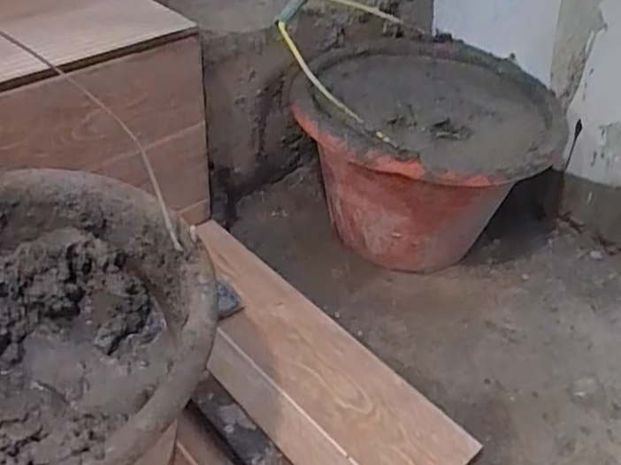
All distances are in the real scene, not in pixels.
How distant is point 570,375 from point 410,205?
242 millimetres

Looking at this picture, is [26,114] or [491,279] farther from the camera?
[491,279]

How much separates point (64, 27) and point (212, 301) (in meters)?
0.384

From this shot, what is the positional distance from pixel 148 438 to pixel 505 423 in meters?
0.396

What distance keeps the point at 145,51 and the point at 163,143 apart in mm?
109

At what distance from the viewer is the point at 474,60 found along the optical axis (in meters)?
0.784

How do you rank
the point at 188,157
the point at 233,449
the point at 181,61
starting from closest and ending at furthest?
the point at 233,449, the point at 181,61, the point at 188,157

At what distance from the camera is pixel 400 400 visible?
58.3cm

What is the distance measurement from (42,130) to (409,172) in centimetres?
33.6

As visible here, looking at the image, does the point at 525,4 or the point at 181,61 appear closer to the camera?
the point at 181,61

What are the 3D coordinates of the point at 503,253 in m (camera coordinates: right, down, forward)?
(0.245, 0.026, 0.795)

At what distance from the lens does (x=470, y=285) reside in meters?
0.750

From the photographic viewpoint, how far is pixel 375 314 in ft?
2.324

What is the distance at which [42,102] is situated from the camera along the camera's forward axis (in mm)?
536

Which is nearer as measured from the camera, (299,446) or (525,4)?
(299,446)

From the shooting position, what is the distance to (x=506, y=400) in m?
0.630

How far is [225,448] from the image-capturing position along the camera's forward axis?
52.6 centimetres

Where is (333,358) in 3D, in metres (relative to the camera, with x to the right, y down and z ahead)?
(0.022, 0.123, 0.609)

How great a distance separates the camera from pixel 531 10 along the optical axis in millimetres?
802

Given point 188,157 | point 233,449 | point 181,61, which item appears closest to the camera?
point 233,449

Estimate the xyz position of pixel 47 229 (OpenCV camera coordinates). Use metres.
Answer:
(-0.217, -0.003, 0.517)

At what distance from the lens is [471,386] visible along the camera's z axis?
0.640 m

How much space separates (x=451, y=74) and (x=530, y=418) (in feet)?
1.339
